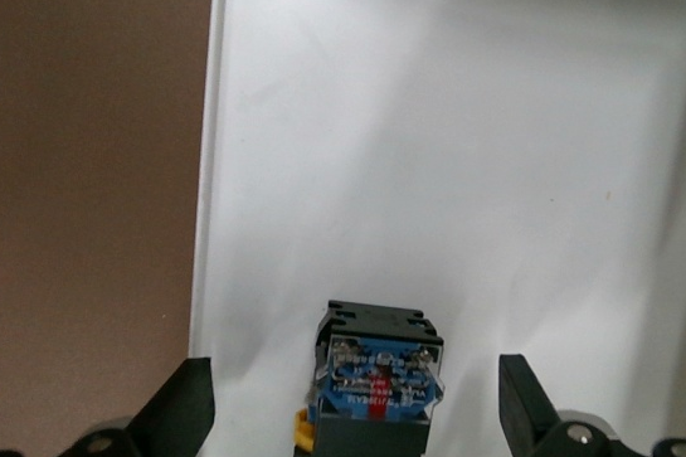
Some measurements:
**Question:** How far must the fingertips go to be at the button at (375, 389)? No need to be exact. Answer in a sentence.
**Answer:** The straight-line distance between the gripper tips and the button at (375, 389) is 3 cm.

